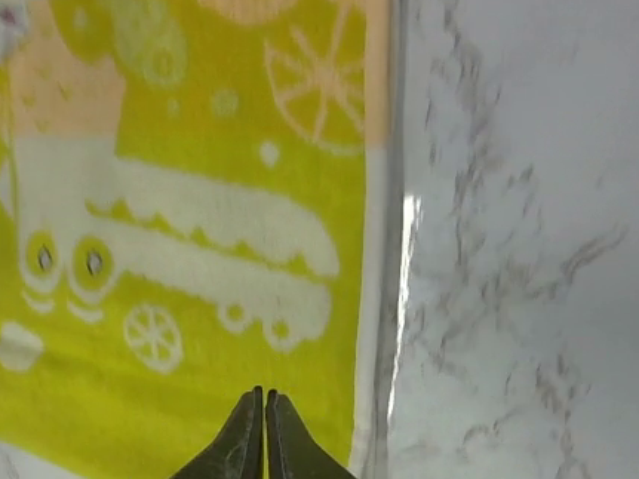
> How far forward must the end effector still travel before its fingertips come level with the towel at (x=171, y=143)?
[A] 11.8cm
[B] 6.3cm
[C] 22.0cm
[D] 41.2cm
A
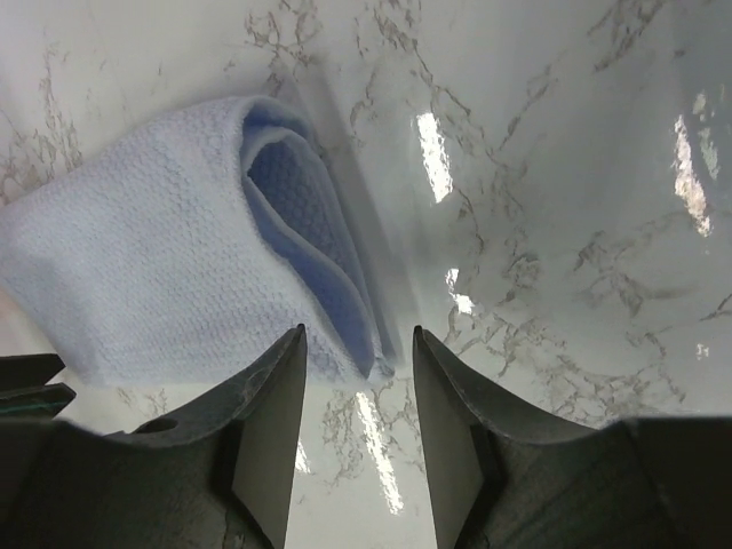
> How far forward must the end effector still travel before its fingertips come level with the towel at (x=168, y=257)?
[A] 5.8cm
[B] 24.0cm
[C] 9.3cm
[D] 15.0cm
A
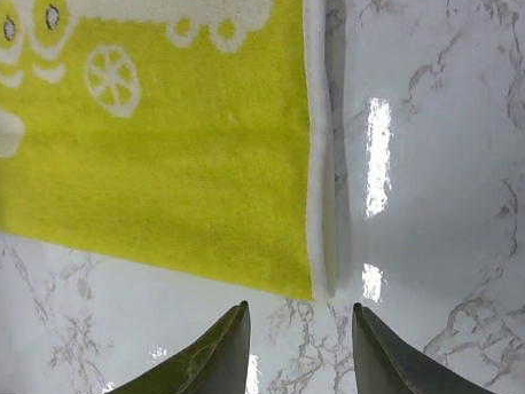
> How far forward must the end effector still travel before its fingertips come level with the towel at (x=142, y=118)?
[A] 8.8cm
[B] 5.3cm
A
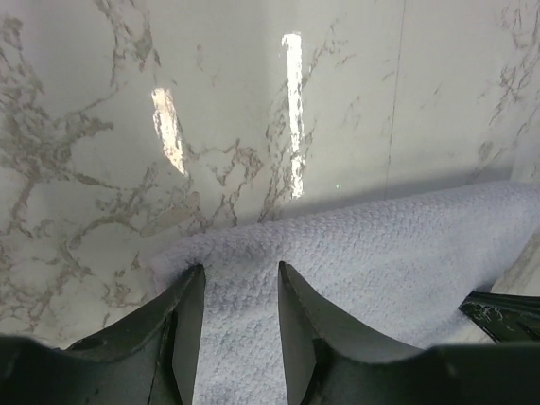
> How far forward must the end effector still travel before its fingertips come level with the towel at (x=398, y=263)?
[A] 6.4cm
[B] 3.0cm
B
